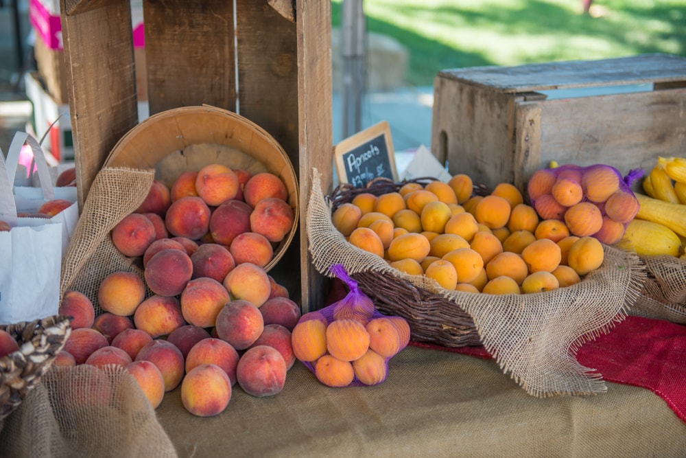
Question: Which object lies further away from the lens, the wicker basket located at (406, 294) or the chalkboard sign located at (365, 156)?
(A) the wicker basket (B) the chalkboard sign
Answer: (B) the chalkboard sign

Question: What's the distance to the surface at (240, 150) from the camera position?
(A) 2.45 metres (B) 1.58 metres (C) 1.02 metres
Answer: (B) 1.58 metres

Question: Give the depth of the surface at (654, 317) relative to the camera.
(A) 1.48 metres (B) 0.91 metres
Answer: (A) 1.48 metres

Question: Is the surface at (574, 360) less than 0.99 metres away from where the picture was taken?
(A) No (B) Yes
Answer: (A) No

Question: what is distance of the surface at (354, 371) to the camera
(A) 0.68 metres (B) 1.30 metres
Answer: (B) 1.30 metres

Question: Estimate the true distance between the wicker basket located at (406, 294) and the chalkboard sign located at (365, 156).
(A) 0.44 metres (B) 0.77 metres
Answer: (A) 0.44 metres

